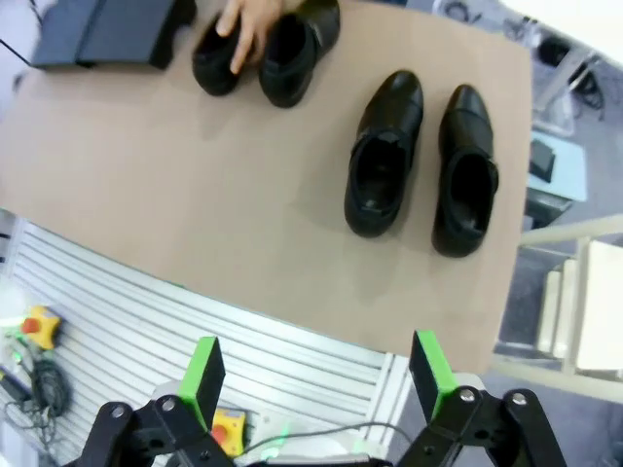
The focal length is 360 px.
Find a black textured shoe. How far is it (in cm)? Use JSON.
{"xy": [382, 158], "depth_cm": 47.1}
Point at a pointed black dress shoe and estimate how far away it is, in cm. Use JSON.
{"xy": [306, 33], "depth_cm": 47.4}
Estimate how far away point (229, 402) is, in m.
0.61
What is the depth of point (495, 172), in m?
0.41
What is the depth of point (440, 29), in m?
0.54
